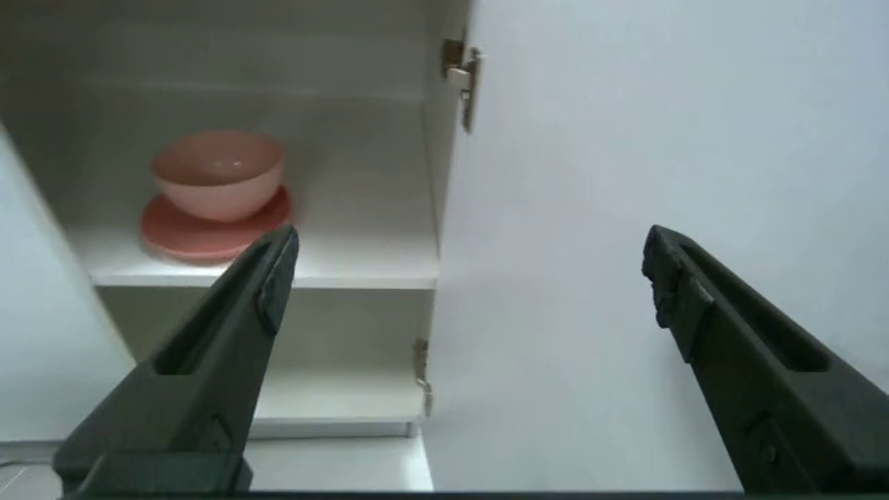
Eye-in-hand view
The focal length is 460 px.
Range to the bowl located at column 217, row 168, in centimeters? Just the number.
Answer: 56.0
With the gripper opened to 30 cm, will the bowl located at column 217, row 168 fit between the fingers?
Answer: Yes
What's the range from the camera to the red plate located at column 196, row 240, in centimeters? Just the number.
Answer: 49.7
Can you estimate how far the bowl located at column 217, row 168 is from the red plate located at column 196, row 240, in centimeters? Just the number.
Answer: 11.2
